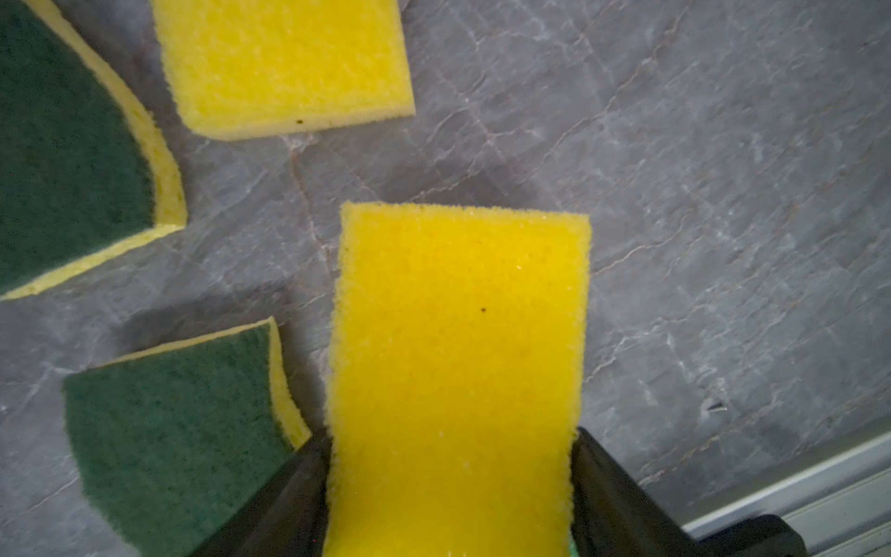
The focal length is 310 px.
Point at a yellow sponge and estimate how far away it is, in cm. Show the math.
Location: (270, 66)
Endpoints: (164, 69), (408, 69)
Span in pixels = 408 − 164 = 244 px
Physical span ≈ 7.0 cm
Depth = focal length × physical span ÷ span in pixels = 310 × 7.0 ÷ 244 = 8.9 cm
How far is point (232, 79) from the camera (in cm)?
9.1
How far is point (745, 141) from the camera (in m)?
0.121
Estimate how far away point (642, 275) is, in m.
0.127
